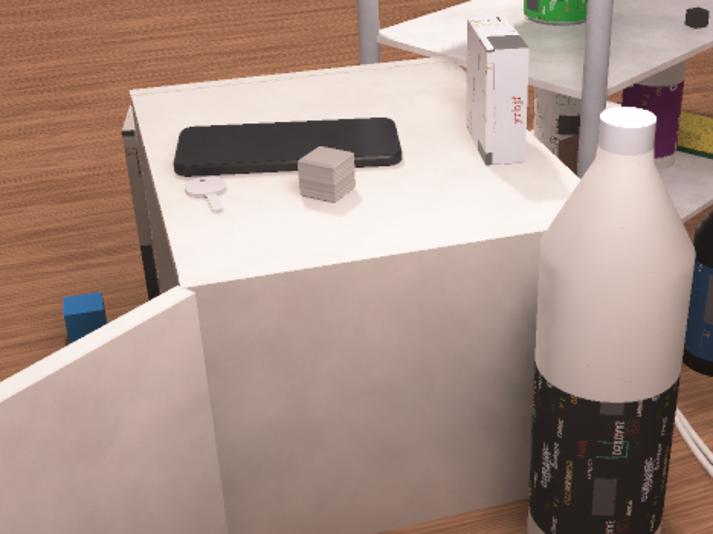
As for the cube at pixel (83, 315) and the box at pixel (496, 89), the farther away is the cube.
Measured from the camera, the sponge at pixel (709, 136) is 126.9 cm away.
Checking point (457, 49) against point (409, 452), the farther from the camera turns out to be point (457, 49).
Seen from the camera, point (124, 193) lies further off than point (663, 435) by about 62.6 cm.
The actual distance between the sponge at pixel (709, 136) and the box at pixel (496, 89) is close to 61.4 cm.
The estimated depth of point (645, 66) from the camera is 100.7 cm.
